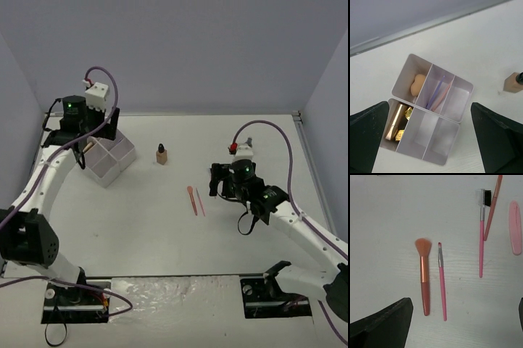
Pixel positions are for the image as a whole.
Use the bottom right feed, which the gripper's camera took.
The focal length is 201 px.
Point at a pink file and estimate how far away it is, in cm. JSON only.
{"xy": [515, 234], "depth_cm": 29.1}
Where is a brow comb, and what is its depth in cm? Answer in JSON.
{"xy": [481, 229], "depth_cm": 29.7}
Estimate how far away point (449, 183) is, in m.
0.313
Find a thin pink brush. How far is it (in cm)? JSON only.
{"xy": [441, 283], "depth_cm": 30.1}
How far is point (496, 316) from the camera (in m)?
0.286
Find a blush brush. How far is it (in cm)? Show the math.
Position in the image: (424, 280)
Endpoints: (423, 238), (423, 309)
Size in pixels = 309 - 238 = 71 px
Actual size ≈ 10.8 cm
Distance = focal length × actual size / size in pixels = 201 × 10.8 / 71 = 30.6 cm
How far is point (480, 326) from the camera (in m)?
0.289
